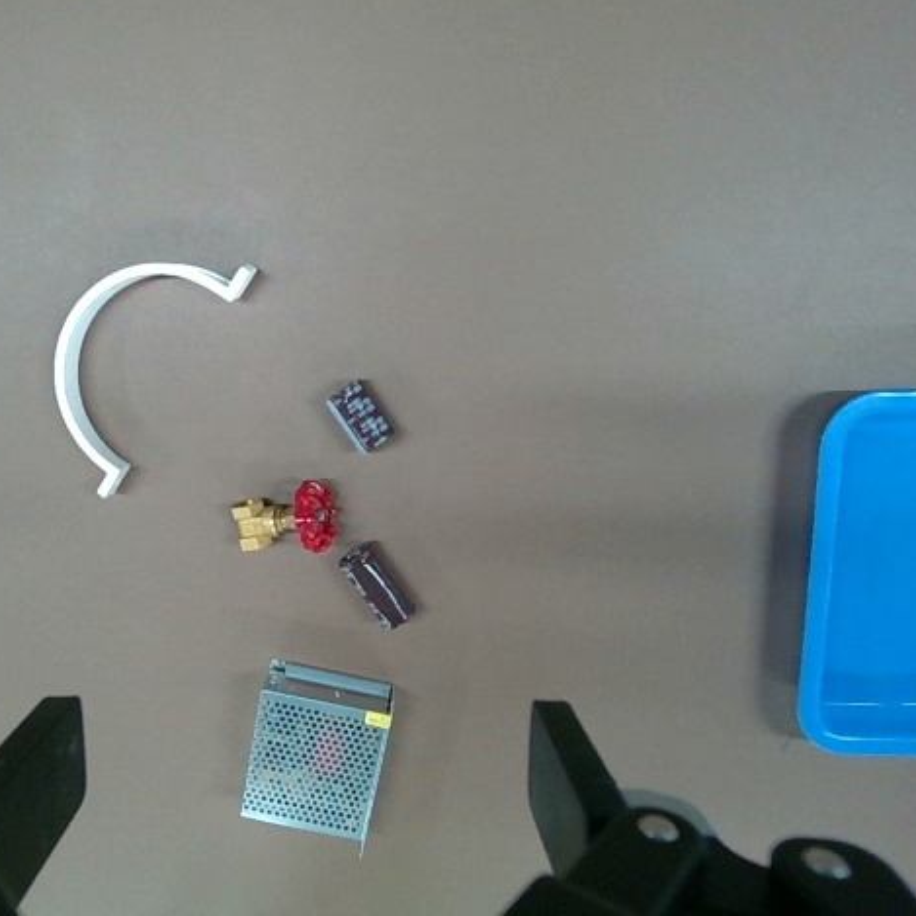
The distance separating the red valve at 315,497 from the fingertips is 370 mm.
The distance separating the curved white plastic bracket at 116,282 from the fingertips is 440 mm.
